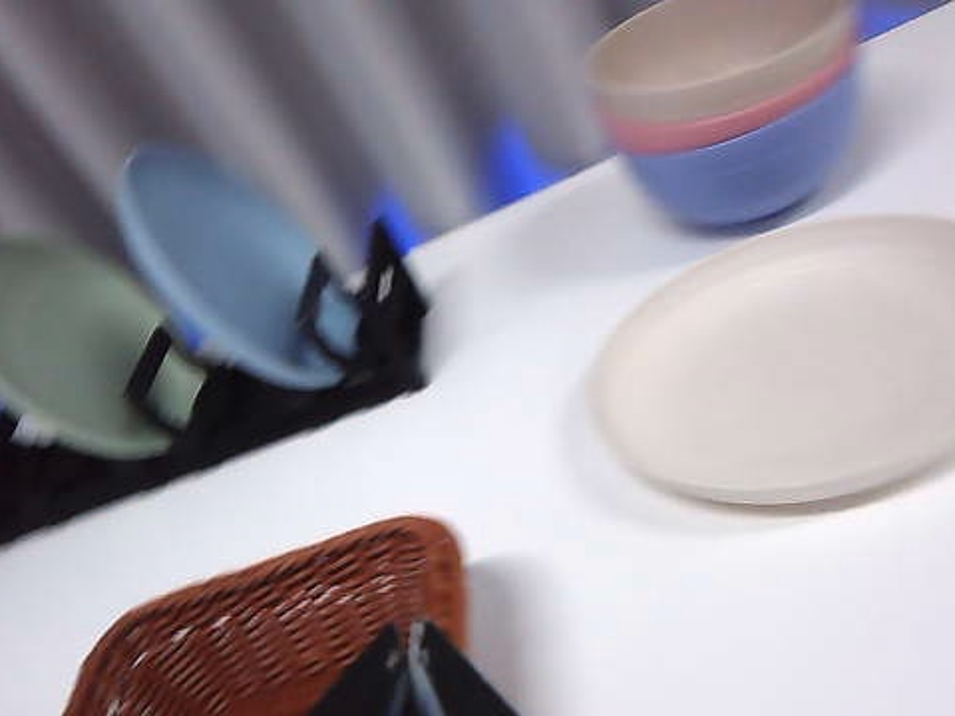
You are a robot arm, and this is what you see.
Question: Where would you grab the basket @ (257, 657), its left or right side, to pull it out toward the nearest side edge of the image?
Answer: left

Question: In a 1x2 grid whose cells are indexed by decreasing x, which cell contains the white plate @ (812, 358), column 1 or column 0?
Answer: column 0

